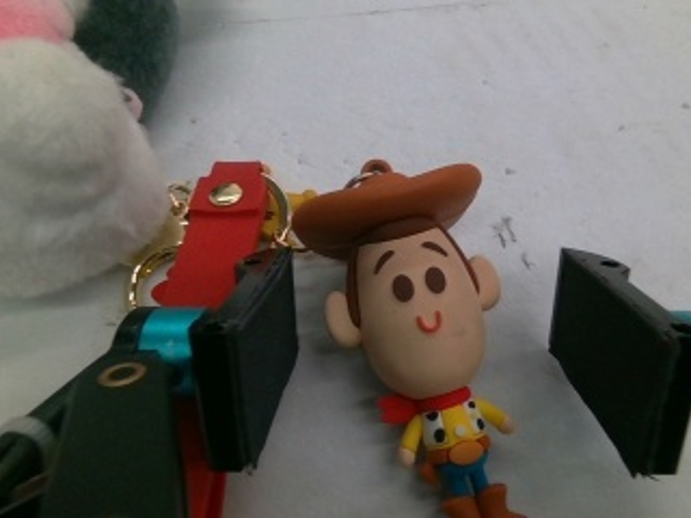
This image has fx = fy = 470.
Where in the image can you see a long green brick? not in view
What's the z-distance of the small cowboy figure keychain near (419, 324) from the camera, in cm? 8.5
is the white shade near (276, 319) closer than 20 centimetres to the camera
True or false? no white shade in this image
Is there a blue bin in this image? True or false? false
